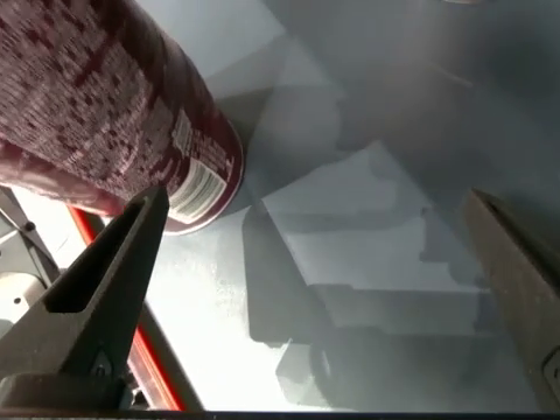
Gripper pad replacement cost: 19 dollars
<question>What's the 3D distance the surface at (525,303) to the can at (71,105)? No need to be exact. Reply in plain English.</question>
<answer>The surface at (525,303) and the can at (71,105) are 116 mm apart.</answer>
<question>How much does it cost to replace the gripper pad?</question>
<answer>19 dollars</answer>
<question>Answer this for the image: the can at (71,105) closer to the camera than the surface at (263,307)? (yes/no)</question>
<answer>Yes.</answer>
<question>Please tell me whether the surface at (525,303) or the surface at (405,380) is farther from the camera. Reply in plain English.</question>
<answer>Checking the surface at (525,303) against the surface at (405,380), the farther from the camera turns out to be the surface at (405,380).</answer>
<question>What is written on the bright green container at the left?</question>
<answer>It's dark red, not green.</answer>
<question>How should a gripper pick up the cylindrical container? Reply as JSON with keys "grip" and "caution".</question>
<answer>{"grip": "close the fingers around its curved sides", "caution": "squeeze gently to avoid denting it or tipping it over"}</answer>
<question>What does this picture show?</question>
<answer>A dark red patterned can stands on a grey surface crossed by shadows, with two dark gripper fingers at the sides of the view.</answer>
